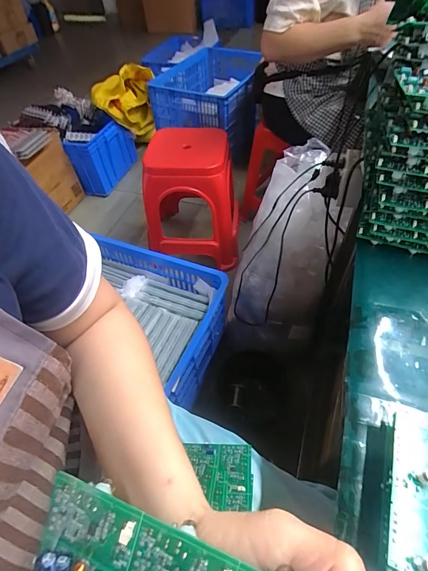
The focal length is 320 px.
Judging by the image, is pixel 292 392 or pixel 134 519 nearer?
pixel 134 519

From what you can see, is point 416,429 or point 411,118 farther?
point 411,118

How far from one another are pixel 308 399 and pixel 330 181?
1.786 ft

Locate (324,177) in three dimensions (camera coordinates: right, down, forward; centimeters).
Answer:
(27.5, -27.1, 80.2)

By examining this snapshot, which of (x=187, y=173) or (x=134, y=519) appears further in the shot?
(x=187, y=173)

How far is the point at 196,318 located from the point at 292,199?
41.2 centimetres

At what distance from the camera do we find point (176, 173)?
3.464 feet

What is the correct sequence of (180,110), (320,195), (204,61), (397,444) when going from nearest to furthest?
(397,444) → (320,195) → (180,110) → (204,61)

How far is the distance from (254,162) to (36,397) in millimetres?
1322

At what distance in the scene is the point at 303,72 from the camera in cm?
101.8

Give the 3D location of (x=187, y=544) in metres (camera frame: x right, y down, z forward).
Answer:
(-0.011, 0.112, 0.139)

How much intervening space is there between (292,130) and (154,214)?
58.1 cm

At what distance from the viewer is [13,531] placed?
18.2cm

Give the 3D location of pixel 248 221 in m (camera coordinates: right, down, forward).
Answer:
(0.160, -0.301, 1.505)

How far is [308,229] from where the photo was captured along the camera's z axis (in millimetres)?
742

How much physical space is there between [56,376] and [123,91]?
5.269 feet

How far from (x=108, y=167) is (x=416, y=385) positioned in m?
1.577

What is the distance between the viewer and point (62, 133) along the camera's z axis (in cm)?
146.3

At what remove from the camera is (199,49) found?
1936mm

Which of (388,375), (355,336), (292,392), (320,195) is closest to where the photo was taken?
(388,375)

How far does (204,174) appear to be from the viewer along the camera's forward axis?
106.2 centimetres

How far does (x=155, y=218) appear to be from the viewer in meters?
1.167

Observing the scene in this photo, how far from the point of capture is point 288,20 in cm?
83.3
